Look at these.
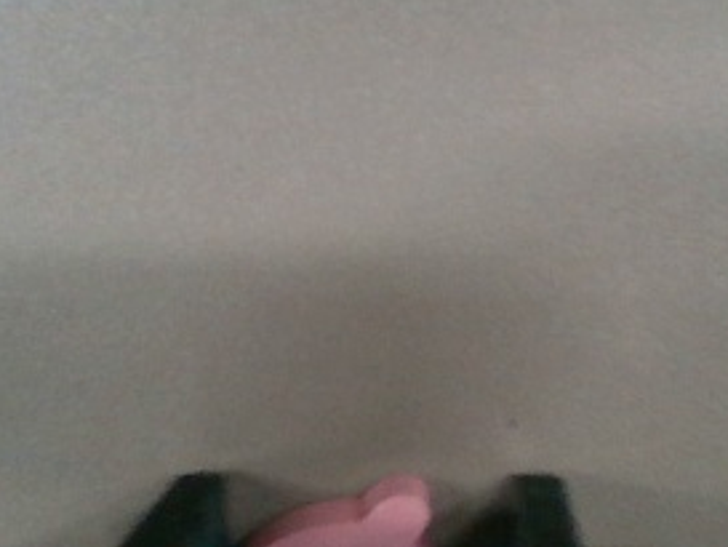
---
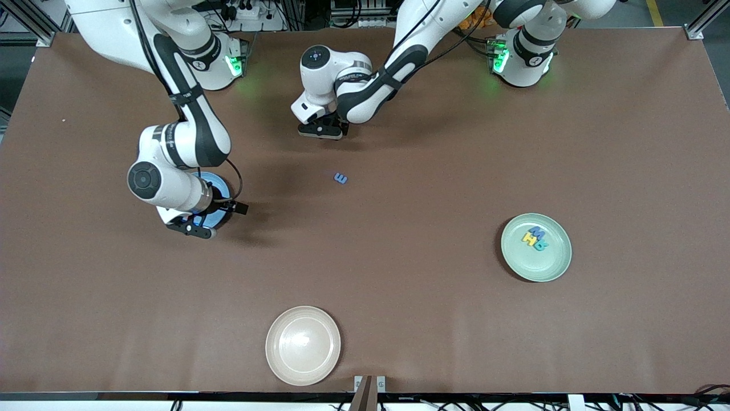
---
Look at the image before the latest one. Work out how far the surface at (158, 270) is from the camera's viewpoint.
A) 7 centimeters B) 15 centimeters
B
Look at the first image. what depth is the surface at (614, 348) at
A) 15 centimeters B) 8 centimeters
A
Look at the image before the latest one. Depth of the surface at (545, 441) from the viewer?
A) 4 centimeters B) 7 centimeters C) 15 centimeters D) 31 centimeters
C
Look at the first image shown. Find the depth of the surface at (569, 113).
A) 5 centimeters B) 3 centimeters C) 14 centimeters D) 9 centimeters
C
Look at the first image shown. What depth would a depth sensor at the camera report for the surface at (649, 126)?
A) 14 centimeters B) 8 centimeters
A
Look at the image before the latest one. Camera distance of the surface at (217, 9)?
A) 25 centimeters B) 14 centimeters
B
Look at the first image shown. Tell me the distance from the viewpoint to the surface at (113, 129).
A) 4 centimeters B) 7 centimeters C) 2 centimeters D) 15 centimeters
D
